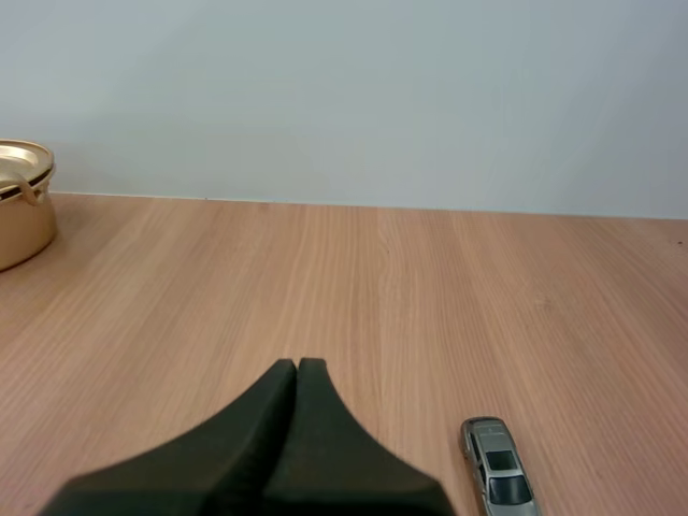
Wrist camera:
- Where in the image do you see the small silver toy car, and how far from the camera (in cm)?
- <495, 473>, 20.7 cm
